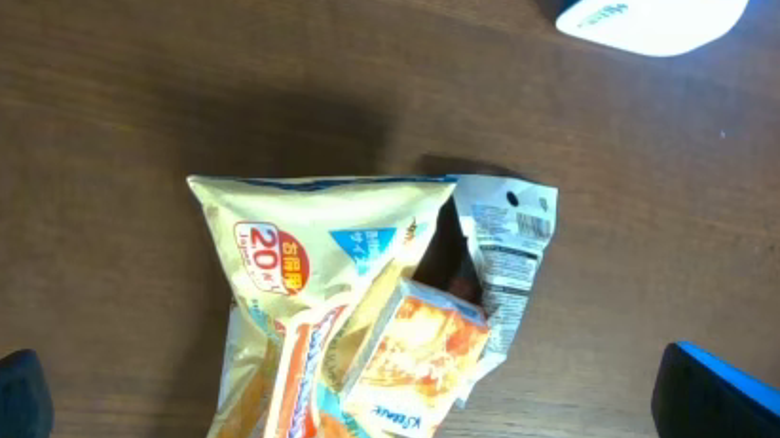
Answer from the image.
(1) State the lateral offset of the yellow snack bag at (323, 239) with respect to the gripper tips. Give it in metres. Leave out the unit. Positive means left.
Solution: 0.015
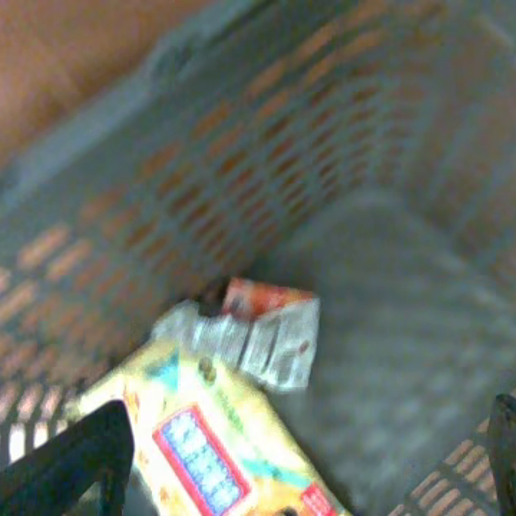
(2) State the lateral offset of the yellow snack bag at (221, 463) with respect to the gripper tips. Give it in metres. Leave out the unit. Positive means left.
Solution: 0.070
